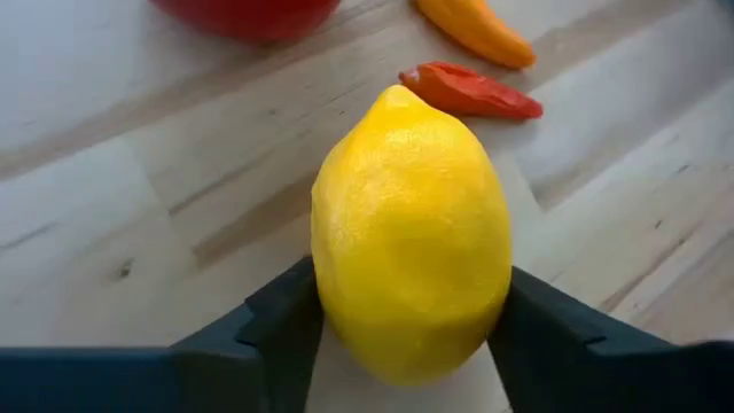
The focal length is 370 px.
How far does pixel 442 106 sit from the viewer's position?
0.411 ft

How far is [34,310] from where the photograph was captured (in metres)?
0.089

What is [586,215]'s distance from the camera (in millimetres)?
142

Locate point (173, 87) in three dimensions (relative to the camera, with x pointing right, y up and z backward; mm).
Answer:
(-55, 35, -105)

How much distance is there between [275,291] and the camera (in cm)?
7.9

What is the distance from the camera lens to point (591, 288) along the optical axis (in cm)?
13.8

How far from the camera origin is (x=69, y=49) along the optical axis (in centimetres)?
9.8

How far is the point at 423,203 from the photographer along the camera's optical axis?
7.6 cm

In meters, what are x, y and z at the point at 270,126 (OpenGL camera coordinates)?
(-0.030, 0.025, -0.111)

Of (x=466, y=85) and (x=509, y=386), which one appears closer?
(x=509, y=386)

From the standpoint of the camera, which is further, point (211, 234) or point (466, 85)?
point (466, 85)

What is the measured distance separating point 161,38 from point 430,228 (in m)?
0.094

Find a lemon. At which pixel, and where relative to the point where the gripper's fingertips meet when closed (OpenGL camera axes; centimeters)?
[410,234], offset (-0.2, 1.4, 3.4)

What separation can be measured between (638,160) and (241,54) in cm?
15.9

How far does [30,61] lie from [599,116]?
19.0 cm

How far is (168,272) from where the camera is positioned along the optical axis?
0.322 ft

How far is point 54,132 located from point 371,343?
0.315 ft

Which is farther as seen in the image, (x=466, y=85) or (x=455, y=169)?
(x=466, y=85)
